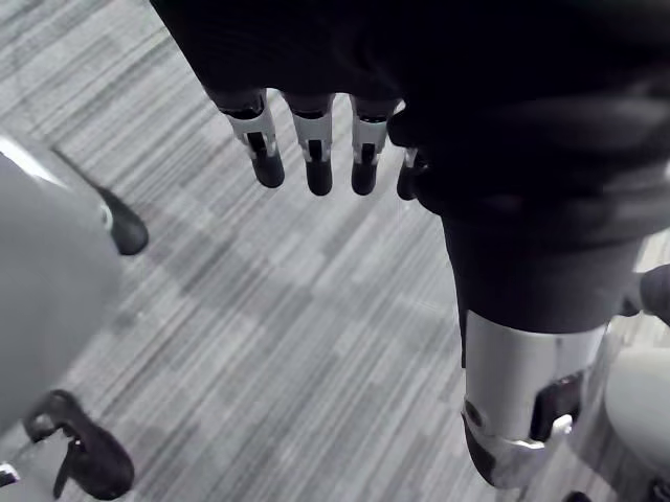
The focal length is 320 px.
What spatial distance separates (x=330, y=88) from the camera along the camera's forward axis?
0.08 meters

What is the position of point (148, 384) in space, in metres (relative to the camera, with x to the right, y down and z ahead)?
(-0.325, 0.204, 0.523)

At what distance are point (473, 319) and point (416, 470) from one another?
0.70m

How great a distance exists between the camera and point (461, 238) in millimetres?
75

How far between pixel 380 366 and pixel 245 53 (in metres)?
0.63

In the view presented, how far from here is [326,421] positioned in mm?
602

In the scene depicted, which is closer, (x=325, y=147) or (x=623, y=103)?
(x=623, y=103)

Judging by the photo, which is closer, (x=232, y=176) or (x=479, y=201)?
(x=479, y=201)

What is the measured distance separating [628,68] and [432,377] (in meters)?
0.70

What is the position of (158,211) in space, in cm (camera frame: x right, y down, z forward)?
(-32.2, -8.4, 54.7)

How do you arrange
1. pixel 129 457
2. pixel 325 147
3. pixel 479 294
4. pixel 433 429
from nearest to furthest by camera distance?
pixel 479 294, pixel 325 147, pixel 129 457, pixel 433 429

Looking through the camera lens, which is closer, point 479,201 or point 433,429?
point 479,201

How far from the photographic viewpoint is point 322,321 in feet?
2.01

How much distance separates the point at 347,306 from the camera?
62.9 centimetres

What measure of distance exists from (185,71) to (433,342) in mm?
715

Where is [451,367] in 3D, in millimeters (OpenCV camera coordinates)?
(230, 233, 690)

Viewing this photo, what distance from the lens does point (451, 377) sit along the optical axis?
689mm

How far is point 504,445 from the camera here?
0.307 ft

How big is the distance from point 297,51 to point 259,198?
54.9 cm

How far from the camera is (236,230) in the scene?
1.902 feet

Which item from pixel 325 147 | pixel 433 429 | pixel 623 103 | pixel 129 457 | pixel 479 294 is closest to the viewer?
pixel 623 103

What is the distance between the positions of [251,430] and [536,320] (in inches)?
23.75

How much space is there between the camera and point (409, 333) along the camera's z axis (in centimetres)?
66.5
